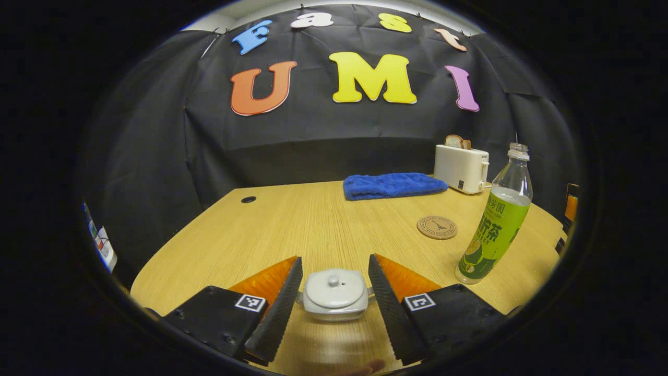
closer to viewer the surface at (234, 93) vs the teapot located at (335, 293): The teapot located at (335, 293)
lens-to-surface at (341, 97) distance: 52.3 cm
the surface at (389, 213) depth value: 36.6 cm
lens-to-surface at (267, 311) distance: 6.3 cm
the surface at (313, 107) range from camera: 53.6 cm
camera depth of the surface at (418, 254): 22.2 cm
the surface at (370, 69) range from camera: 48.0 cm
